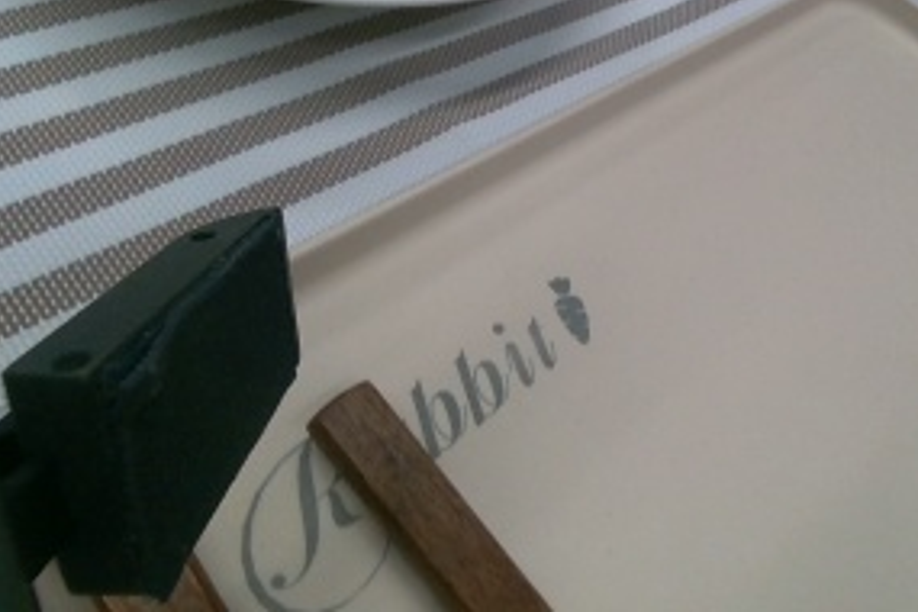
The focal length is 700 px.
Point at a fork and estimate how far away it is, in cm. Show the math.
Pixel: (420, 497)
Edge pixels: (402, 537), (457, 492)
Size in pixels = √((457 − 402)² + (537 − 492)²) = 71 px
Real size ≈ 1.3 cm
Depth = focal length × real size / size in pixels = 700 × 1.3 / 71 = 12.8 cm
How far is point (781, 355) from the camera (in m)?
0.200
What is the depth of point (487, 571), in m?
0.135
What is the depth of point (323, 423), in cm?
14.4
